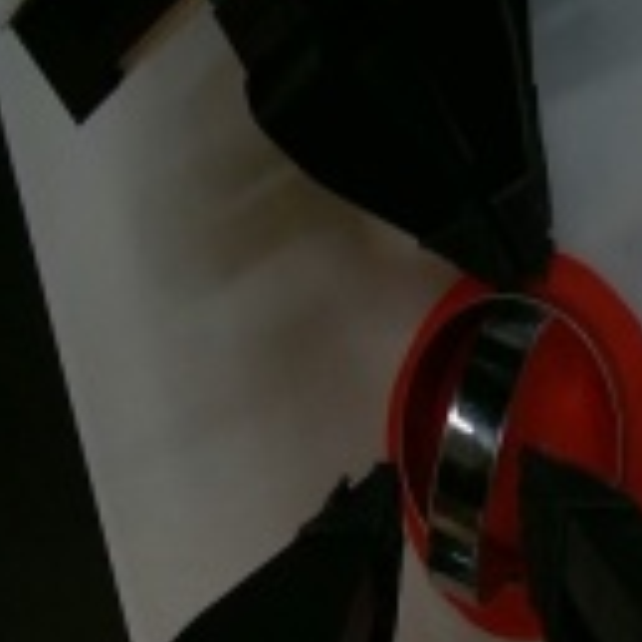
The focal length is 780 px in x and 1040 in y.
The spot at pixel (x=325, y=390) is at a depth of 9.8 inches.
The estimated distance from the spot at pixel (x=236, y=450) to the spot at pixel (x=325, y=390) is 1.4 inches.
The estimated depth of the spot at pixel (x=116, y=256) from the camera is 11.0 inches.
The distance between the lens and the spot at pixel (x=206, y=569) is 10.6 inches.
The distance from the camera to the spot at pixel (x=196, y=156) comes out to 10.4 inches.
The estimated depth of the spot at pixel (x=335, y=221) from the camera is 9.6 inches.
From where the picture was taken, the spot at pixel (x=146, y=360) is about 10.9 inches away.
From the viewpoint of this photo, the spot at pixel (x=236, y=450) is 10.3 inches away.
